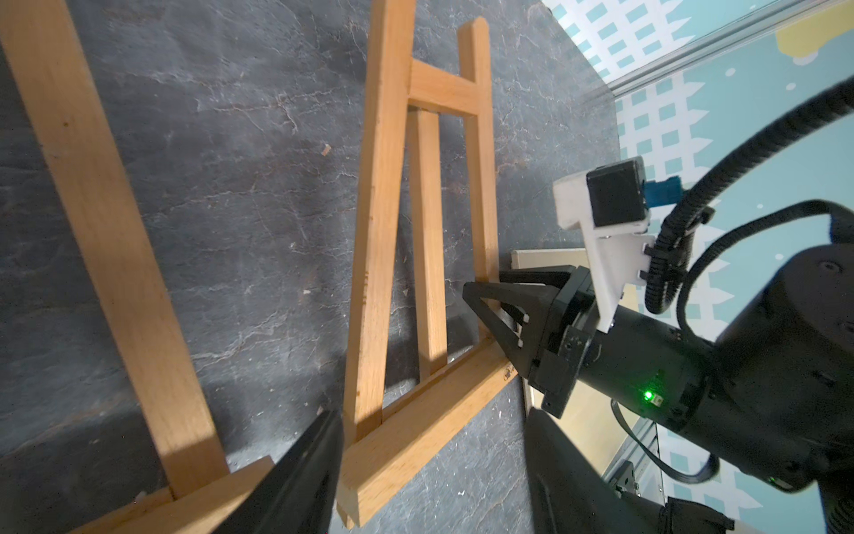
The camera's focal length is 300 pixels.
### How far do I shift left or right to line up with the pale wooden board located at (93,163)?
Roughly 12.3 cm to the left for the pale wooden board located at (93,163).

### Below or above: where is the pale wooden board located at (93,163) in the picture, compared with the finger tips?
The pale wooden board located at (93,163) appears above the finger tips in the picture.

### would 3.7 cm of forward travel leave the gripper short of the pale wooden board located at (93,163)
Yes

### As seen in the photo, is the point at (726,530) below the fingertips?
Yes.

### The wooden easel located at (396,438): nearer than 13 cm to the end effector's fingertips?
Yes

